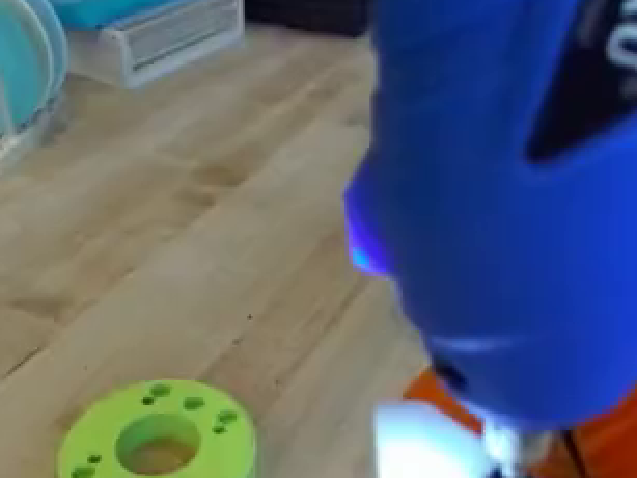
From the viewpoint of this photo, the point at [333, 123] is 67.3 centimetres away.
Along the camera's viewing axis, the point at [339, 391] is 40.0 centimetres out.
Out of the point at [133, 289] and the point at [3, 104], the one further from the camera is the point at [3, 104].
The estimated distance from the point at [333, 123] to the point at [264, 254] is 20.9 centimetres.
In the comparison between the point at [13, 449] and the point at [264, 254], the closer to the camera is the point at [13, 449].
